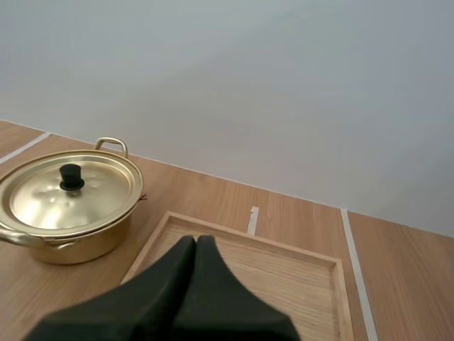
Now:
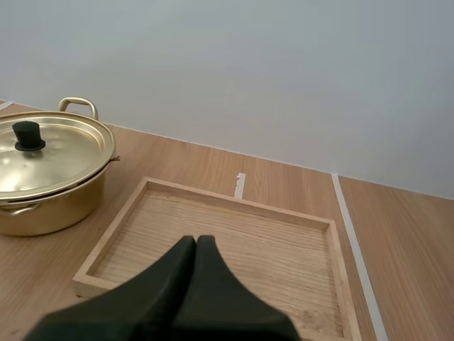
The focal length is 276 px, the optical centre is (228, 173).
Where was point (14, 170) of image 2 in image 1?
[58, 209]
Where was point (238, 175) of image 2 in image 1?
[252, 209]
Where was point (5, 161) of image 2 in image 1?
[51, 200]
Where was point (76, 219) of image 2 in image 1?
[106, 250]
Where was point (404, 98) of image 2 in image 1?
[411, 143]
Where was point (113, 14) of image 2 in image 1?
[145, 63]
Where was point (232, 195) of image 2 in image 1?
[245, 231]
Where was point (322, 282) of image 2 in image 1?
[326, 320]
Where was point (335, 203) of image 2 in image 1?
[343, 240]
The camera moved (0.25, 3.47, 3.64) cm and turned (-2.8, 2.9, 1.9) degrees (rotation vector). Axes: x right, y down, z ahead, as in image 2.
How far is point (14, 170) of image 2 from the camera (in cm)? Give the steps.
Same point in image 1: (58, 209)
Lens distortion: small
Without the rotation = (58, 209) rotated by (2.8, -2.9, -1.9) degrees = (40, 202)
Disparity in y = 202 - 170 = 32 px
Pixels from centre = 202 - 173 = 29 px
Depth = (focal length * move down - pixels from centre * move ahead) / disparity = (276 * 3.47 - 29 * 3.64) / 32 = (957.72 - 105.56) / 32 = 852.16 / 32 = 26.6 cm
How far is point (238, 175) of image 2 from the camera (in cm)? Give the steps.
Same point in image 1: (252, 209)
Lens distortion: small
Without the rotation = (252, 209) rotated by (2.8, -2.9, -1.9) degrees = (239, 195)
Disparity in y = 195 - 175 = 20 px
Pixels from centre = 195 - 173 = 22 px
Depth = (focal length * move down - pixels from centre * move ahead) / disparity = (276 * 3.47 - 22 * 3.64) / 20 = (957.72 - 80.08) / 20 = 877.64 / 20 = 43.9 cm
